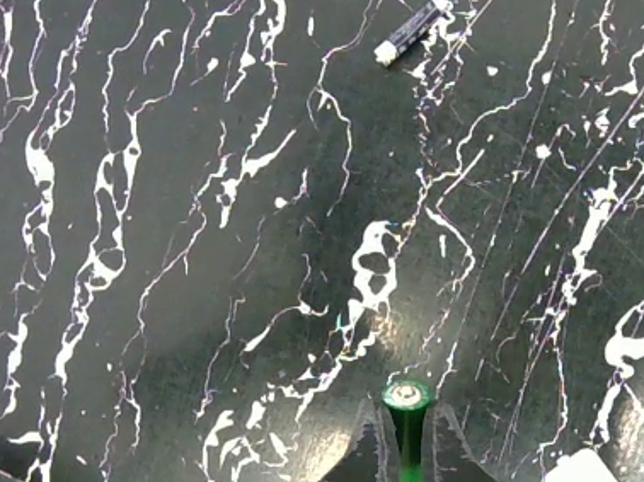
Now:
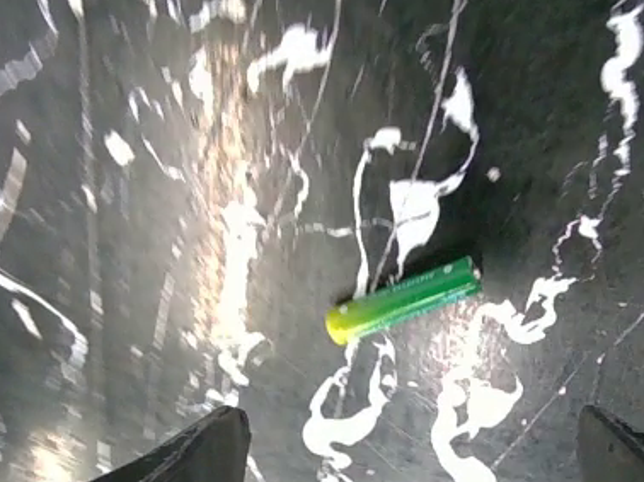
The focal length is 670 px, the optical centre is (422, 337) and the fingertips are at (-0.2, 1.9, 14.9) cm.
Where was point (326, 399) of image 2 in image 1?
[627, 321]
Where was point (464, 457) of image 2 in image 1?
out of view
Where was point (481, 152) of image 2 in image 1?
out of view
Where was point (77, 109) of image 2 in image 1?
[526, 128]
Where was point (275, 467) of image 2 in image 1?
[577, 373]
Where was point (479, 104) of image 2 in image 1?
out of view
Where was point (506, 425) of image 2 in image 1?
out of view
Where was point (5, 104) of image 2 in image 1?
[486, 121]
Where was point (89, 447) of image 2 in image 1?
[445, 342]
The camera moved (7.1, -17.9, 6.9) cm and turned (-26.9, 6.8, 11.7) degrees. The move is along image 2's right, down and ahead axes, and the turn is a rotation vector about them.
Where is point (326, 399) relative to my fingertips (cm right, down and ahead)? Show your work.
Match in image 1: (627, 321)
Lens distortion: small
With the camera's turn undone = (627, 321) rotated by (26.9, -6.8, -11.7) degrees = (522, -56)
Shift in y = -56 - 399 = -455 px
Pixels from centre = -56 - 337 = -393 px
Depth = (focal length * move down - pixels from centre * move ahead) / shift = (670 * (-17.9) - (-393) * 6.9) / (-455) = (-11993 - (-2711.7)) / (-455) = -9281.3 / (-455) = 20.4 cm
Right of the camera = (x - centre x) * depth / focal length = (326 - 422) * 20.4 / 670 = -2.9 cm
Down from the camera = (y - centre y) * depth / focal length = (399 - 337) * 20.4 / 670 = 1.9 cm
Offset = (right, down, depth) - fingertips = (-2.9, 1.9, 20.4) - (-0.2, 1.9, 14.9) = (-2.7, 0.0, 5.5) cm
Between the fingers? no
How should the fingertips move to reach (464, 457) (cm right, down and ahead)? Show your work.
Match in image 1: out of view, so can't triangulate
Depth by eye ≈ 20.9 cm
Right of the camera = (x - centre x) * depth / focal length = (464 - 422) * 20.9 / 670 = 1.3 cm
Down from the camera = (y - centre y) * depth / focal length = (457 - 337) * 20.9 / 670 = 3.7 cm
Offset = (right, down, depth) - fingertips = (1.3, 3.7, 20.9) - (-0.2, 1.9, 14.9) = (1.5, 1.8, 6.0) cm
Between the fingers? no
